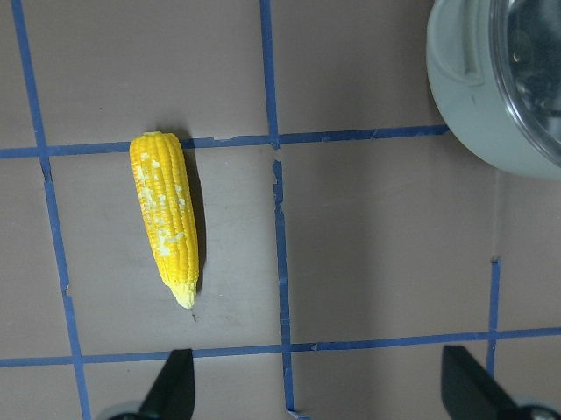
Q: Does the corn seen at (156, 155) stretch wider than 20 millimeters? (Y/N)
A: Y
